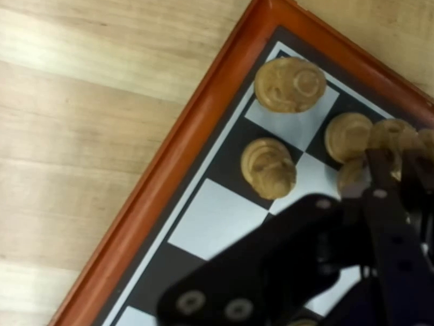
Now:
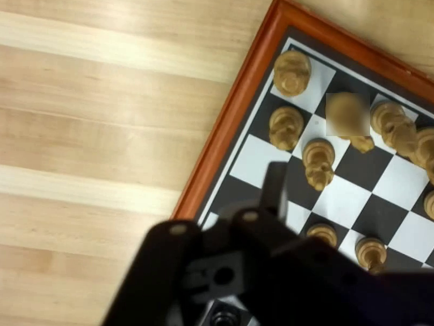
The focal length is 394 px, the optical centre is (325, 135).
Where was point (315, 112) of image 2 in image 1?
[307, 150]
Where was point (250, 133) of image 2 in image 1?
[207, 176]
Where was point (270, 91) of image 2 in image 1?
[245, 114]
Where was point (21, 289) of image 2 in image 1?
out of view
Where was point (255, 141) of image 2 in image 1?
[214, 190]
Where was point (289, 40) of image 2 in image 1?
[278, 45]
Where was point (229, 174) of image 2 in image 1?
[168, 240]
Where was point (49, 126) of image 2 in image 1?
out of view
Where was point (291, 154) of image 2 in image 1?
[268, 211]
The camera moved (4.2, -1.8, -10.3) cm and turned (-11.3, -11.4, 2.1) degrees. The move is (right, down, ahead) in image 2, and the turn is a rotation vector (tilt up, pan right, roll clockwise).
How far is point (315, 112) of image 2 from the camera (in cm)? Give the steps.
In image 1: (307, 150)
Lens distortion: small
Without the rotation = (307, 150) rotated by (11.3, 11.4, -2.1) degrees = (386, 70)
Parallax in x = 386 − 315 = 71 px
Pixels from centre = 386 − 325 = 61 px
Depth = (focal length × move right − pixels from centre × move ahead) / parallax = (394 × 4.2 − 61 × (-10.3)) / 71 = (1654.8 − (-628.3)) / 71 = 2283.1 / 71 = 32.2 cm
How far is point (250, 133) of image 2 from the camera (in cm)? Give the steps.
In image 1: (207, 176)
Lens distortion: small
Without the rotation = (207, 176) rotated by (11.3, 11.4, -2.1) degrees = (289, 100)
Parallax in x = 289 − 250 = 39 px
Pixels from centre = 289 − 325 = -36 px
Depth = (focal length × move right − pixels from centre × move ahead) / parallax = (394 × 4.2 − (-36) × (-10.3)) / 39 = (1654.8 − 370.8) / 39 = 1284 / 39 = 32.9 cm
